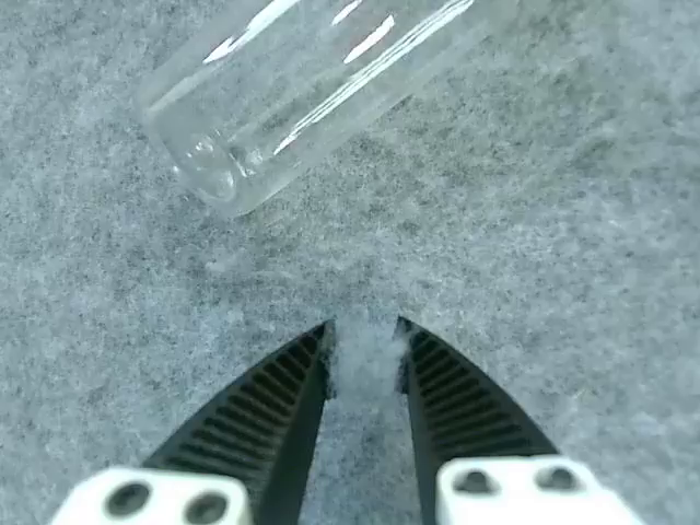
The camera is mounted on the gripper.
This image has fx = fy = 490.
Find the distance between the spot at pixel <73, 32> and the camera. Answer in meters. Return JSON.
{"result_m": 0.162}
What distance is the spot at pixel <631, 353> from the camera at, in meters? Return JSON.
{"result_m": 0.116}
distance from camera to the spot at pixel <370, 485>, in meters? Return JSON.
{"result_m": 0.136}
What's the distance to the spot at pixel <244, 168> from the camera position, in meters? Return JSON.
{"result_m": 0.145}
From the camera, how far is the spot at pixel <474, 243>, in meters? Return JSON.
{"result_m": 0.126}
depth from camera for the spot at pixel <225, 93>
Answer in meters. Return JSON.
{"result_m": 0.146}
